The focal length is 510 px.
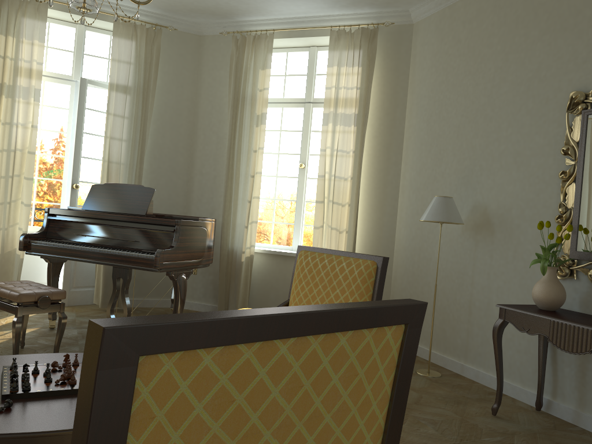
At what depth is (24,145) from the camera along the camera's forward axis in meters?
5.67

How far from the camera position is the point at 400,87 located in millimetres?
5637

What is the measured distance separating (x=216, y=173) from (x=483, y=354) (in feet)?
12.3

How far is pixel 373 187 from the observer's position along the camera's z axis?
571 cm

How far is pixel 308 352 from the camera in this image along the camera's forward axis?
0.84 metres

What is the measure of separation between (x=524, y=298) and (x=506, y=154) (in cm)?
120

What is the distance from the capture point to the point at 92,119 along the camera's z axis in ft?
20.2

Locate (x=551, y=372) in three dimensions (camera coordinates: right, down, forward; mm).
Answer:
(1861, 1091, 3730)

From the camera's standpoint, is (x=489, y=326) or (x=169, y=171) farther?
(x=169, y=171)

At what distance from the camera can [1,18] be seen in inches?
216

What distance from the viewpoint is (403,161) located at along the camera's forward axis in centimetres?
559

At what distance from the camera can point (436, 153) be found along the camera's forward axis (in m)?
5.10

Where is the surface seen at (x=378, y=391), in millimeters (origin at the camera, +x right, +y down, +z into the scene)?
(161, 327, 992)

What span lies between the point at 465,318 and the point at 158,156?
4.07 m

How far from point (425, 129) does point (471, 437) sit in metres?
3.14

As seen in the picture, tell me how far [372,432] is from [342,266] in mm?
1692

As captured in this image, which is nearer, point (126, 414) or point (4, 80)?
point (126, 414)

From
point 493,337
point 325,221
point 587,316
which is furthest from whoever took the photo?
point 325,221

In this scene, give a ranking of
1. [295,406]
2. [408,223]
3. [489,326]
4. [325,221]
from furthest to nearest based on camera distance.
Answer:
[325,221], [408,223], [489,326], [295,406]

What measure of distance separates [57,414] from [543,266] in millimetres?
2994

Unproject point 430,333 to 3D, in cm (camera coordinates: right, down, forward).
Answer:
(130, 108, 497)

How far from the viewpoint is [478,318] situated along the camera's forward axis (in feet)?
14.5

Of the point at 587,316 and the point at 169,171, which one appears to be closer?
the point at 587,316
